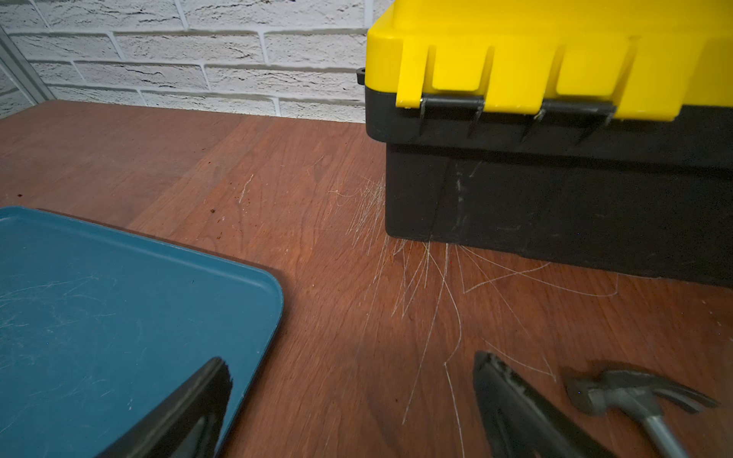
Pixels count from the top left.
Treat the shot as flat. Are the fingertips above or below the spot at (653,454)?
above
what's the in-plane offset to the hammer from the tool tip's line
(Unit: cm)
14.4 right / 4.7 down
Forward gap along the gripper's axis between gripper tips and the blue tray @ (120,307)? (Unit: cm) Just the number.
9.2
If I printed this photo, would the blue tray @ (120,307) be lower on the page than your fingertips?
no
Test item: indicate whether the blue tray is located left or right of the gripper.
left
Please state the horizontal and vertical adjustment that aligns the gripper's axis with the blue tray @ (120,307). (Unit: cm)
18.8 left / 5.9 down
